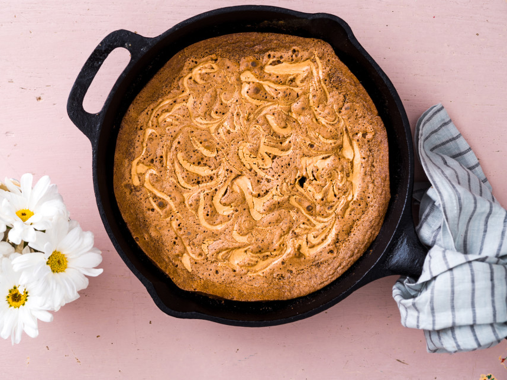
Operator: how wide would u say the cast iron skillet is
Robot: 327 millimetres
Operator: what depth is the cast iron skillet at
Robot: 430 millimetres
Operator: length the skillet handle located at (90, 74) please
Robot: 97 millimetres
Operator: How far is the flower bouquet located at (5, 249) away from the skillet handle located at (90, 74)?
Robot: 171 millimetres
